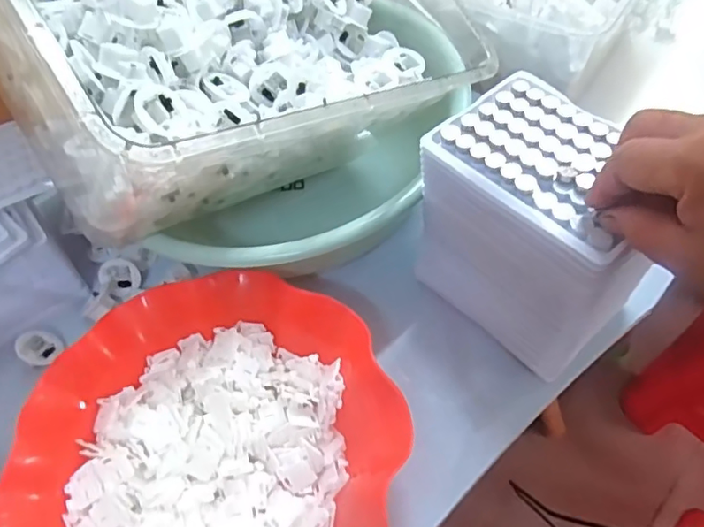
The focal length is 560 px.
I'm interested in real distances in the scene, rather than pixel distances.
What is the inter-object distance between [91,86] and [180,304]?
149 millimetres

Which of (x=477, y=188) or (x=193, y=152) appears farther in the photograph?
(x=477, y=188)

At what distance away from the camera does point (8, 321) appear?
435 millimetres

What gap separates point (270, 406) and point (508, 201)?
201mm

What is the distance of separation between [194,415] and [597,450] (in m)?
0.913

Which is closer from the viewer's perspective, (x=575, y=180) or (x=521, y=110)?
(x=575, y=180)

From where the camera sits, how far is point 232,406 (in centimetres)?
36.5

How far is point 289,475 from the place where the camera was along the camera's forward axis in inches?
13.99

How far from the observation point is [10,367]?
458 mm

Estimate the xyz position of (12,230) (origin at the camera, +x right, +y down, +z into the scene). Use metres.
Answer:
(-0.241, -0.024, 0.399)

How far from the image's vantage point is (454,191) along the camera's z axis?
13.29 inches

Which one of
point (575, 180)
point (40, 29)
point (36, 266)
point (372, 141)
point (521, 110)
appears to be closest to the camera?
point (40, 29)

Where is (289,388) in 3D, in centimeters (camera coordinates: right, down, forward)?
(-4.2, 8.4, 37.4)

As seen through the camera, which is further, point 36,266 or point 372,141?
point 372,141

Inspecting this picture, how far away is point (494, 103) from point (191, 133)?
0.190m

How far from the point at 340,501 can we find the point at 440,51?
0.333 meters

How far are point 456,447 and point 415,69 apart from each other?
0.278 m

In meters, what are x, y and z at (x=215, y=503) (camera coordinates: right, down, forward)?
(-0.083, 0.147, 0.342)

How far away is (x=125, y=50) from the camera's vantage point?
0.334m

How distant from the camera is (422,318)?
42.7 centimetres

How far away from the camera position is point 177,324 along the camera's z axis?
15.36 inches

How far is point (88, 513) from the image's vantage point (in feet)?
1.069

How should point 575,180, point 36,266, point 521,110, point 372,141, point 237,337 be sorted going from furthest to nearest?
point 372,141
point 36,266
point 237,337
point 521,110
point 575,180
